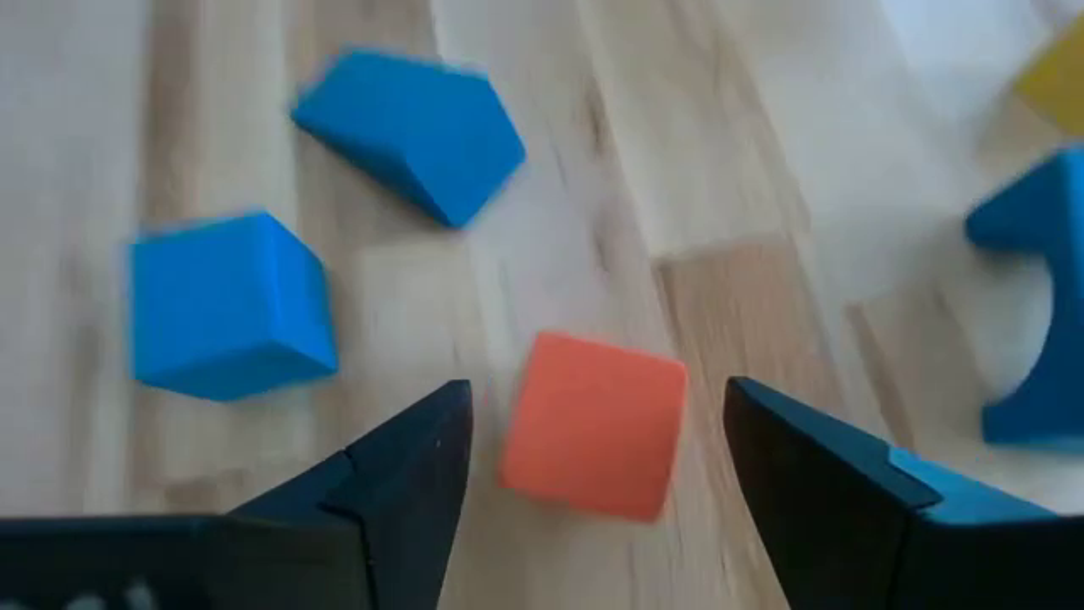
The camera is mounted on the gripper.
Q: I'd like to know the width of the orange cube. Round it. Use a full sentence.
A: Width-wise, the orange cube comes in at 1 in.
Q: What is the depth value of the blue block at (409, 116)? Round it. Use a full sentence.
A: The distance from the camera to the blue block at (409, 116) is 5 in.
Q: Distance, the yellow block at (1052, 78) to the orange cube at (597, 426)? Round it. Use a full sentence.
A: Between the yellow block at (1052, 78) and the orange cube at (597, 426), the distance is 6 in.
